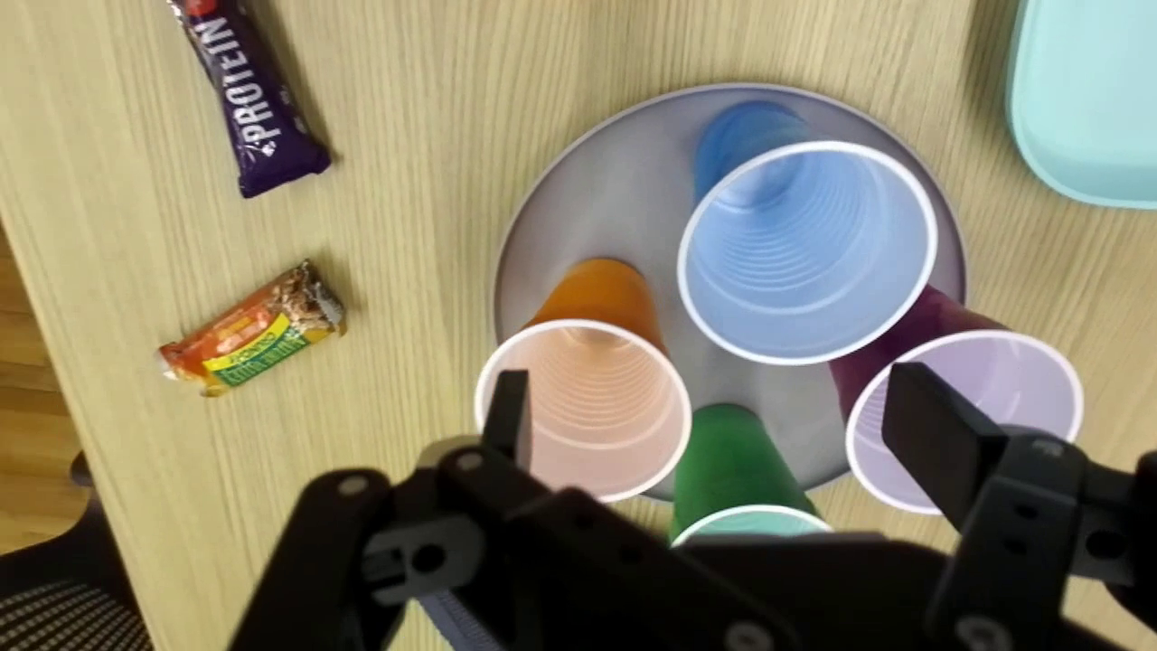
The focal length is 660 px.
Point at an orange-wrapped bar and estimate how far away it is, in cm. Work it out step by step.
Location: (257, 330)
Opposite edges: (233, 305), (270, 367)
Span in pixels = √((270 − 233)² + (367 − 305)²) = 72 px
Physical span ≈ 4.2 cm
Depth = focal length × physical span ÷ span in pixels = 660 × 4.2 ÷ 72 = 38.5 cm
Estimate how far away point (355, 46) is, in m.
0.339
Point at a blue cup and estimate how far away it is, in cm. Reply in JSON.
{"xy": [804, 261], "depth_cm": 31.2}
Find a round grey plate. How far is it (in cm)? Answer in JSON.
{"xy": [579, 209], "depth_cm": 36.4}
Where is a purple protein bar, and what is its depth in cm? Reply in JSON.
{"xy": [253, 105], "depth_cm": 32.4}
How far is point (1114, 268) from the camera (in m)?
0.357
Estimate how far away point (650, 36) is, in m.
0.327
